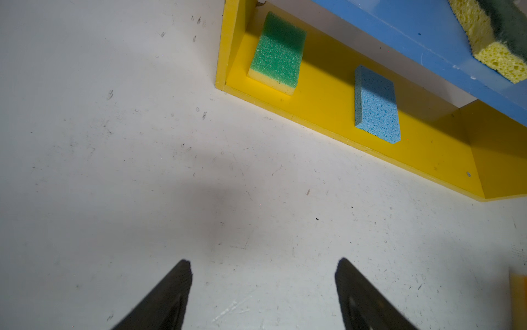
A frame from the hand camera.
Q1. How much lateral travel brings the tool tip in line with the yellow bottom board at [432, 151]? A rough figure will do.
A1. My estimate is 0.31m to the right.

Q2. How far forward along the gripper's pointing direction does the blue sponge at [376, 107] sit relative to the gripper's fingertips? A rough figure will do.
A2. I'd say 0.24m.

Q3. In the left-right direction, how far is the green sponge at [275, 65] from the fingers? A rough figure will do.
A3. About 0.02m to the right, I think.

Q4. Before grasping the blue sponge at [376, 107], should you move the gripper right?
A4. Yes.

Q5. Operator here: in the gripper camera, should I jog up or down to aim at the blue sponge at [376, 107]?
A5. Direction: up.

Q6. How much more must the gripper move forward for its fingers to be level with the green sponge at [275, 65]? A rough figure will do.
A6. 0.21m or so.

Q7. From the fingertips, how far forward (along the gripper axis) is the yellow bottom board at [432, 151]? A rough figure will do.
A7. The yellow bottom board at [432, 151] is 0.24m ahead.

